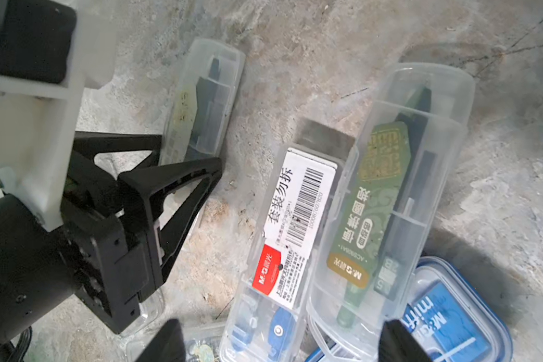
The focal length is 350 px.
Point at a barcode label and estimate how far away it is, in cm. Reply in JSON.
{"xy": [306, 177], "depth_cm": 19.4}
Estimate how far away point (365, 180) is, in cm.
17.0
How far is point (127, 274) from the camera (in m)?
0.179
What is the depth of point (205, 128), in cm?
25.2
